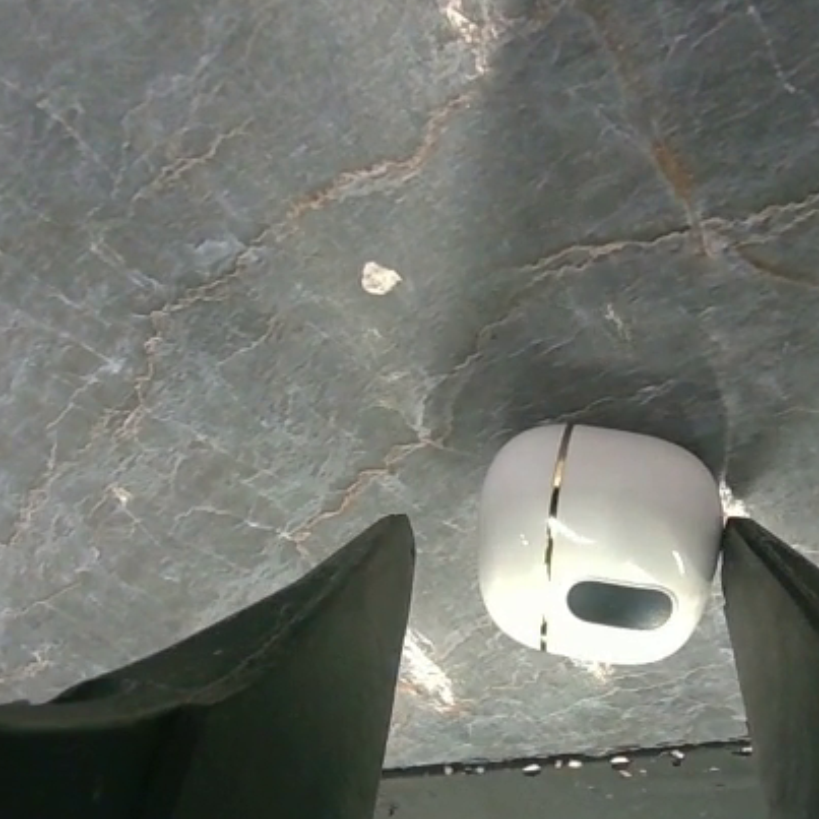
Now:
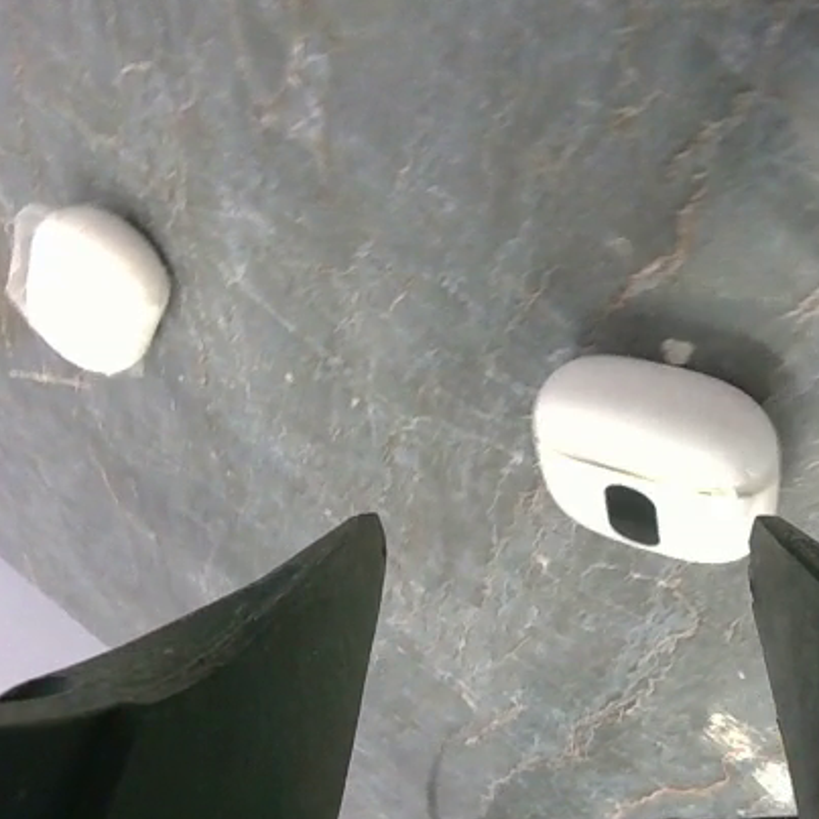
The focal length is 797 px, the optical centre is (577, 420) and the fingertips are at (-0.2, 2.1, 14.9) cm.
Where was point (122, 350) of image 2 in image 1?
out of view
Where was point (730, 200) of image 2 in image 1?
[500, 118]
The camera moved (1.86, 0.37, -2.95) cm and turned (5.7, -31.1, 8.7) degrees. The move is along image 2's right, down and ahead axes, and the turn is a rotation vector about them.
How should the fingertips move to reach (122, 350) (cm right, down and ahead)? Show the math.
Match in image 1: out of view, so can't triangulate
Estimated depth: about 25.3 cm
Right of the camera: about -14.6 cm
Down from the camera: about -2.2 cm
From the fingertips = (right, down, depth) - fingertips = (-14.6, -2.2, 25.3) - (-0.2, 2.1, 14.9) = (-14.4, -4.3, 10.4) cm
Between the fingers? no
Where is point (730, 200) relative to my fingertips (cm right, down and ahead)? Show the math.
Match in image 1: (500, 118)
Lens distortion: small
Without the rotation = (500, 118) rotated by (-5.7, 31.1, -8.7) degrees = (908, 167)
Shift in x = 908 - 730 = 178 px
Pixels from centre = 908 - 577 = 331 px
Depth = (focal length * move right - pixels from centre * move ahead) / shift = (797 * 1.86 - 331 * (-2.95)) / 178 = (1482.42 - (-976.45)) / 178 = 2458.87 / 178 = 13.8 cm
Right of the camera = (x - centre x) * depth / focal length = (730 - 577) * 13.8 / 797 = 2.6 cm
Down from the camera = (y - centre y) * depth / focal length = (200 - 420) * 13.8 / 797 = -3.8 cm
From the fingertips = (right, down, depth) - fingertips = (2.6, -3.8, 13.8) - (-0.2, 2.1, 14.9) = (2.8, -5.9, -1.1) cm
Between the fingers? no
